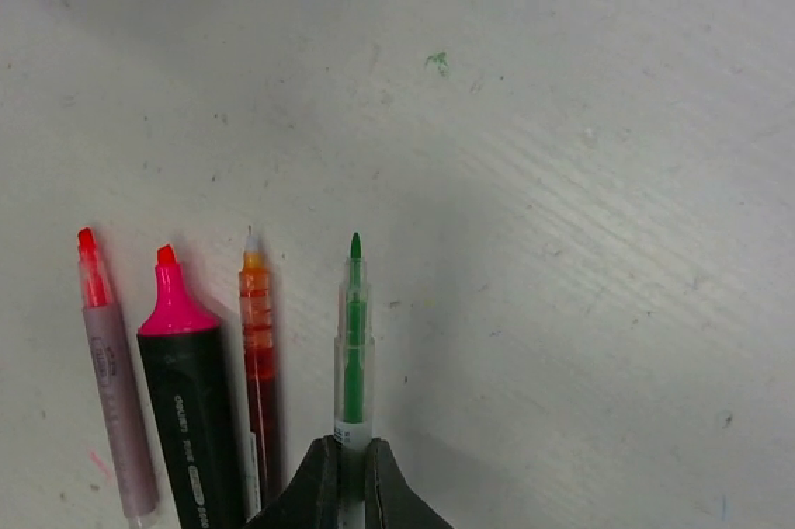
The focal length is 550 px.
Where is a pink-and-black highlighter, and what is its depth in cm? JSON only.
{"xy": [181, 337], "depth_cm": 17.0}
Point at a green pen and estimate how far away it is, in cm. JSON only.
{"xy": [353, 431], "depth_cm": 13.9}
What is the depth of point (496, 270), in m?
0.162
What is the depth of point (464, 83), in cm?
15.3
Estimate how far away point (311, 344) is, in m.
0.178
